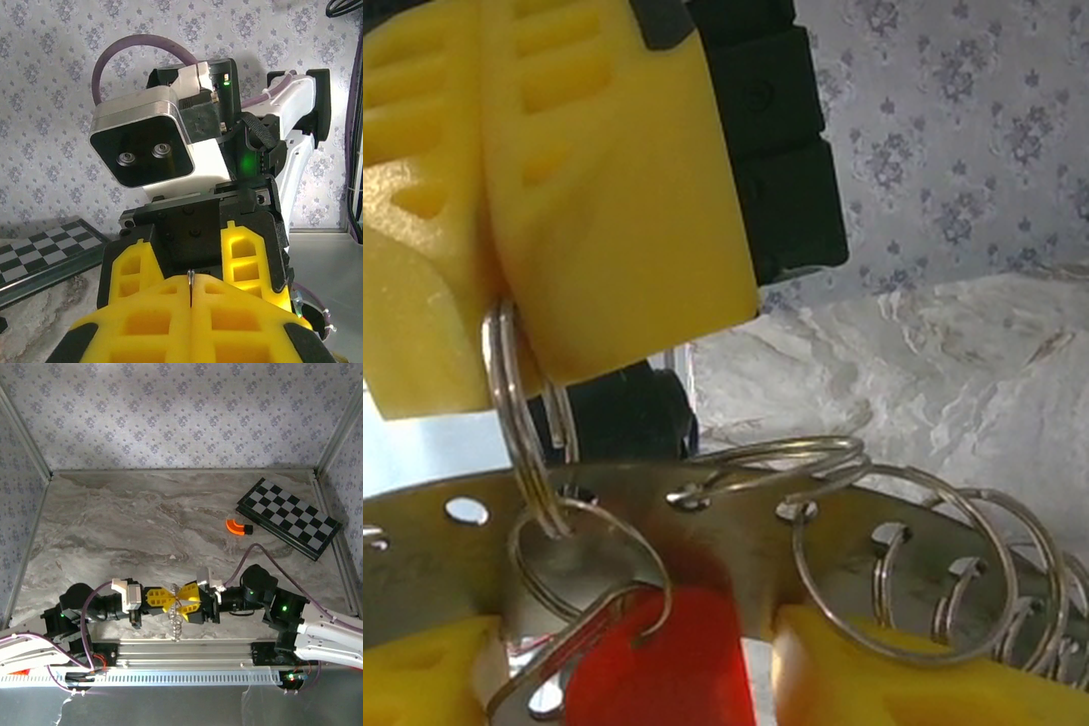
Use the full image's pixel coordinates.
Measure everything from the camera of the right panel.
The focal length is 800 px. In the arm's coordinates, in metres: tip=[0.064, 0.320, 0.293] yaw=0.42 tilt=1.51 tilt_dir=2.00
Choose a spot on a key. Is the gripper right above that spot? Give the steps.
Key: pixel (661, 684)
Spot straight below the gripper: (642, 649)
Offset right in the image ≈ 0.002 m
Offset up in the image ≈ -0.005 m
Image right, in the arm's axes = (cos(yaw), sin(yaw)) = (cos(0.42), sin(0.42)) = (0.913, 0.408)
Image up, in the arm's axes = (-sin(yaw), cos(yaw)) = (-0.408, 0.913)
Move = offset right · image right + offset up · image up = 0.002 · (0.913, 0.408) + (-0.005) · (-0.408, 0.913) = (0.004, -0.004) m
New position = tip + move = (0.064, 0.320) + (0.004, -0.004) = (0.068, 0.316) m
Length of the move = √(0.004² + (-0.004)²) = 0.006 m
Lined up (within 0.02 m)? 0.006 < 0.02, so yes
